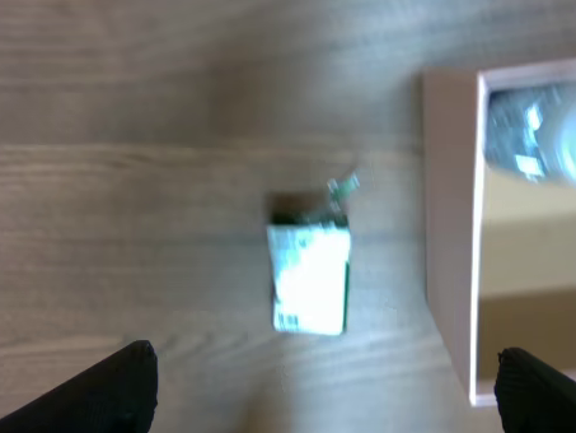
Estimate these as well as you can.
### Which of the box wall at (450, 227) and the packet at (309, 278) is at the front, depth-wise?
the box wall

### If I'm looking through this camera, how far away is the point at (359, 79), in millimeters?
270 mm

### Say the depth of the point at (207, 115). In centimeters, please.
28.6 cm

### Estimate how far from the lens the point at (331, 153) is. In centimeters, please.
28.9 cm

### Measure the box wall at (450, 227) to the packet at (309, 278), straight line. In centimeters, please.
10.8 cm

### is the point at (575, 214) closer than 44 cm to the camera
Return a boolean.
true

